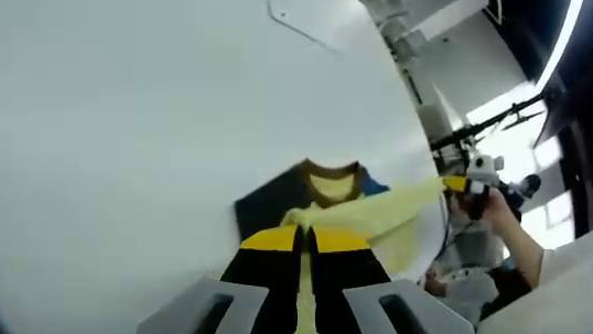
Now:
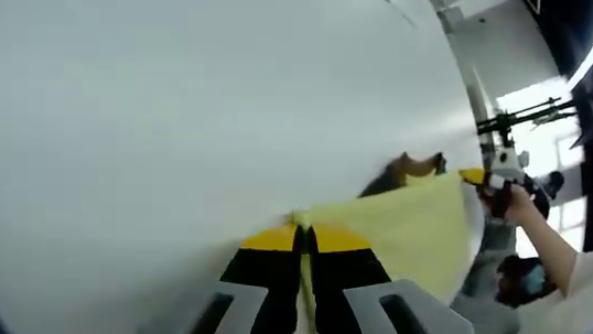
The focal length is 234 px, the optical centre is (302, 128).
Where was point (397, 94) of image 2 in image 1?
[310, 119]
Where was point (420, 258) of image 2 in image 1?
hidden
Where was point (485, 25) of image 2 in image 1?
[448, 44]
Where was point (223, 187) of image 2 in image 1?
[171, 173]
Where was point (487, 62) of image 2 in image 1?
[453, 79]
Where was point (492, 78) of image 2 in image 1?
[458, 94]
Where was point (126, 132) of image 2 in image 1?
[122, 142]
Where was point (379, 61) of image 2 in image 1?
[293, 95]
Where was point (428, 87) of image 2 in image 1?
[352, 111]
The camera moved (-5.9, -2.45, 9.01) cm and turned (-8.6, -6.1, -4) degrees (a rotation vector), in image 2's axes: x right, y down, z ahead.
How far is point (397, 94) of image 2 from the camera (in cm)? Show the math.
In image 1: (310, 119)
Lens distortion: too large to triangulate
Depth: about 25.7 cm
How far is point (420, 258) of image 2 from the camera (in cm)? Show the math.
In image 1: hidden, so can't triangulate
Depth: about 19.1 cm
